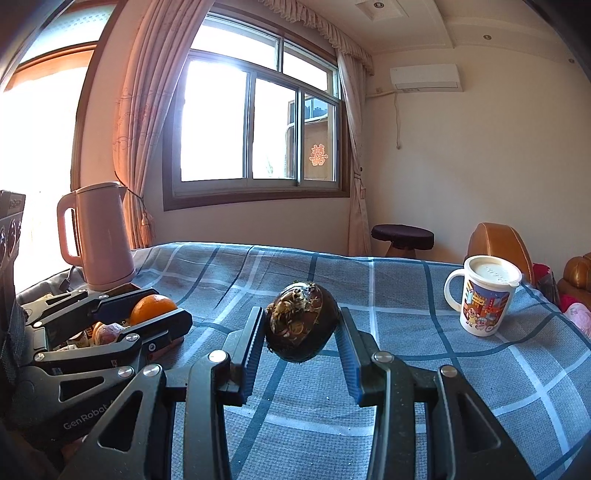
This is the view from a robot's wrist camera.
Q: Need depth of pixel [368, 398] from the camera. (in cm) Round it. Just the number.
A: 6
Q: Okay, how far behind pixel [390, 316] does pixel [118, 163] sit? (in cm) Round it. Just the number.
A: 46
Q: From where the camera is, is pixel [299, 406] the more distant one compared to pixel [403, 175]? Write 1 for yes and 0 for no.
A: 0
